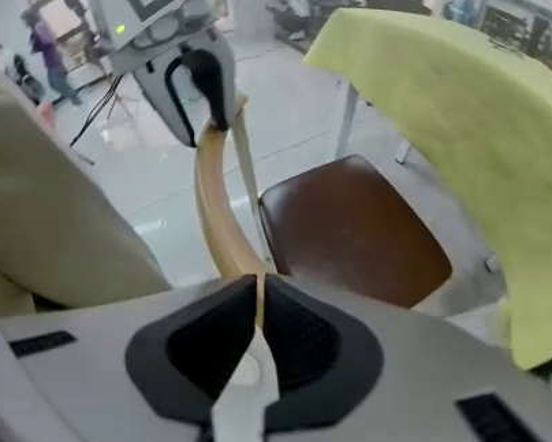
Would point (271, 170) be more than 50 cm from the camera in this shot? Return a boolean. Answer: True
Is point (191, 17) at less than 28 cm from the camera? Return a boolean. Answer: True
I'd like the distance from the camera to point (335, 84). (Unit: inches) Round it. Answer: Around 69 in.
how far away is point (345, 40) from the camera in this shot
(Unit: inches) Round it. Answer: I'd estimate 16 in.
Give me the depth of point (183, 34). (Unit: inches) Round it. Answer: Maybe 5 in.
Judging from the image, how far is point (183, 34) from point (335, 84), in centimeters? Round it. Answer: It comes to 213 cm.
